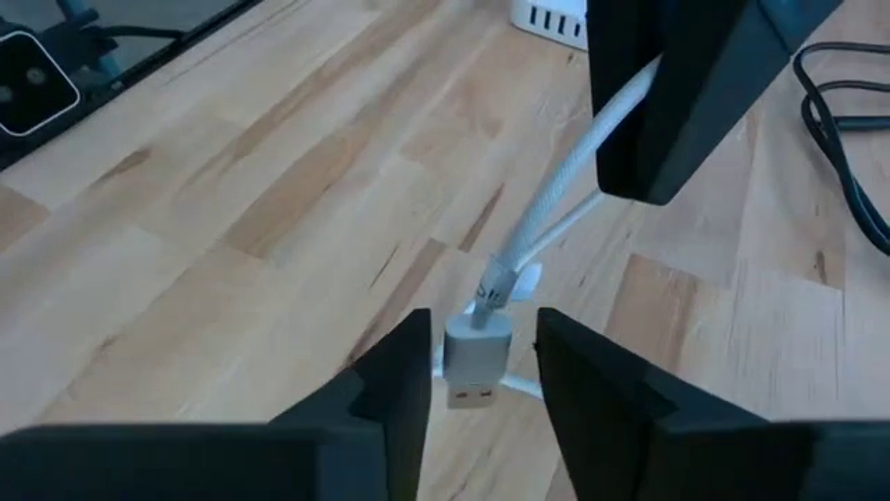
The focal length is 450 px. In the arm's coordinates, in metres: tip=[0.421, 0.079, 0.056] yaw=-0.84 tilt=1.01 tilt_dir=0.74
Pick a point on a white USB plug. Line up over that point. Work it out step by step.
White USB plug: pixel (476, 354)
Where the gripper would land: (489, 329)
Gap right in the image ≈ -0.004 m
Gap up in the image ≈ -0.009 m
Image right, in the arm's axes = (cos(yaw), sin(yaw)) = (cos(-0.84), sin(-0.84)) = (0.667, -0.745)
Image up, in the arm's axes = (-sin(yaw), cos(yaw)) = (0.745, 0.667)
Move = gap right * image right + gap up * image up = -0.004 * (0.667, -0.745) + (-0.009) * (0.745, 0.667) = (-0.009, -0.003) m
Goal = tip + move = (0.421, 0.079) + (-0.009, -0.003) = (0.412, 0.076) m
Length of the move = sqrt((-0.009)^2 + (-0.003)^2) = 0.009 m
Already lined up (within 0.02 m)? 0.009 < 0.02, so yes
